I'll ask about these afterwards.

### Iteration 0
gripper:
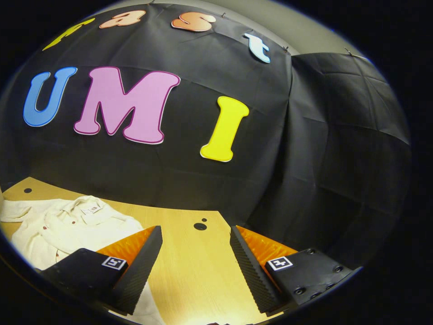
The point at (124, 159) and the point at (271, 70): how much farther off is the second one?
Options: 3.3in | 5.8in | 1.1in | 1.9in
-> 5.8in
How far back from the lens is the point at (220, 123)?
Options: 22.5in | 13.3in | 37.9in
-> 22.5in

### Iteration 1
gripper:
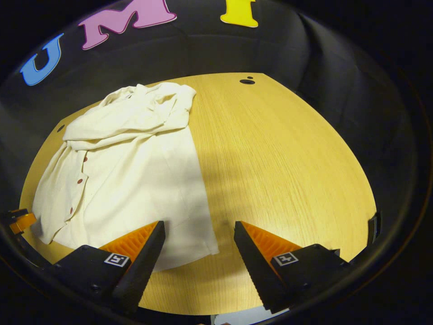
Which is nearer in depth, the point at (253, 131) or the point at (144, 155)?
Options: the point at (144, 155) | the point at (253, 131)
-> the point at (144, 155)
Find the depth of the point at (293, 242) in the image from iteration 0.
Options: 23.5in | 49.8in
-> 23.5in
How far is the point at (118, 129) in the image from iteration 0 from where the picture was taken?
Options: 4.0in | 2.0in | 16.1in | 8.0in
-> 16.1in
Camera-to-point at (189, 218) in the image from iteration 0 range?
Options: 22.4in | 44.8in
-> 22.4in
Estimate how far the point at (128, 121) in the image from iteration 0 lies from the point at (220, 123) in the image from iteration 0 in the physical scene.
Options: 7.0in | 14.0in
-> 14.0in
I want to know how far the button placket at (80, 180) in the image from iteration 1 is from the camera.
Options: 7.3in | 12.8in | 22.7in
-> 7.3in
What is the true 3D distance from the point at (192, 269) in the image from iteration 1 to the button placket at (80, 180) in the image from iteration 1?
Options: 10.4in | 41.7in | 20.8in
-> 10.4in
